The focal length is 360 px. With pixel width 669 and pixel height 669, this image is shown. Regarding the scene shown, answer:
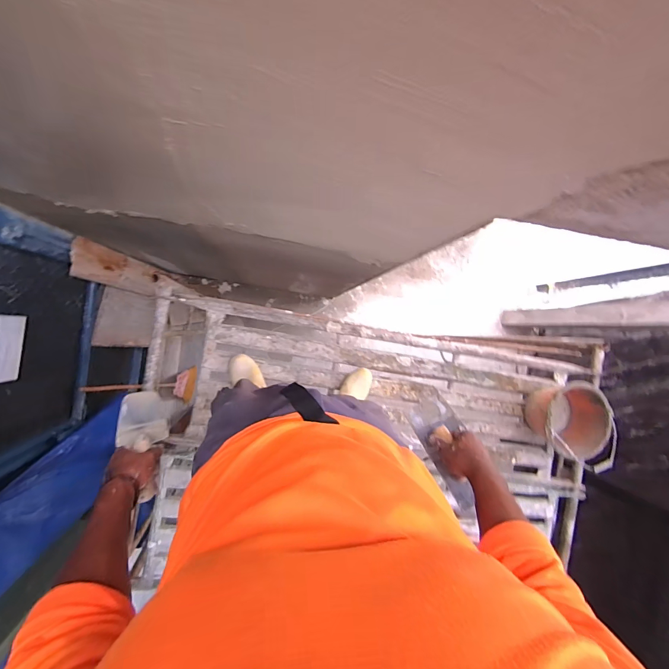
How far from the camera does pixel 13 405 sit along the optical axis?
5.347 ft

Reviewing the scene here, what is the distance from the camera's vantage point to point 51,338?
1827 mm

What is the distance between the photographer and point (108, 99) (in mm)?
1066

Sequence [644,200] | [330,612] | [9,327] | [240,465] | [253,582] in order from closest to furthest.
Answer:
[330,612] < [253,582] < [240,465] < [644,200] < [9,327]

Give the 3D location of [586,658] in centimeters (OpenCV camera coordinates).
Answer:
(13.8, 17.7, 19.8)

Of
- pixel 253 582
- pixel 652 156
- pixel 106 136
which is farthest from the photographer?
pixel 106 136

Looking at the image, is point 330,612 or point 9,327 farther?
point 9,327

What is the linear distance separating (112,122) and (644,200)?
1377 mm

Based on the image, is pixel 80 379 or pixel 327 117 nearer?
pixel 327 117

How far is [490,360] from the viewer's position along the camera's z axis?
1.469 m

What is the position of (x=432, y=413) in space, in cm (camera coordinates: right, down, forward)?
(21.9, 17.8, 81.2)

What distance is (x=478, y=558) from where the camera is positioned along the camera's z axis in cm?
25.3

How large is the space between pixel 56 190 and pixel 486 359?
1647 millimetres

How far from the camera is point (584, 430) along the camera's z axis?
139.4cm

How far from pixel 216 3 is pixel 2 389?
1844mm

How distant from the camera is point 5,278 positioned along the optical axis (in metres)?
1.475

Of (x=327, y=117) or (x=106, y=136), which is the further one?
(x=106, y=136)

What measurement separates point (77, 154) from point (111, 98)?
20.2 cm

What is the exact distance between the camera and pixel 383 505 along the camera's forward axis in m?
0.315

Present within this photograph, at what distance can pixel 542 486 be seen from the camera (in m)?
1.495

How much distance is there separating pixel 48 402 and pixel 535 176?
229.5 cm

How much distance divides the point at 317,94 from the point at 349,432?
1.561ft

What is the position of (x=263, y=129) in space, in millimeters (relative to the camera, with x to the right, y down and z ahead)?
(-123, -354, 624)
